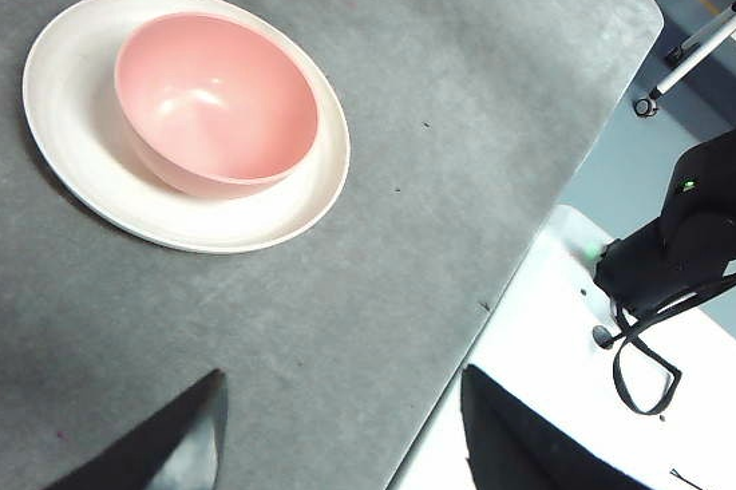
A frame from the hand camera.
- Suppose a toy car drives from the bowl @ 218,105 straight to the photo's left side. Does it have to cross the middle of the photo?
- No
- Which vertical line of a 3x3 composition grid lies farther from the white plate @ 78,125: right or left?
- Right
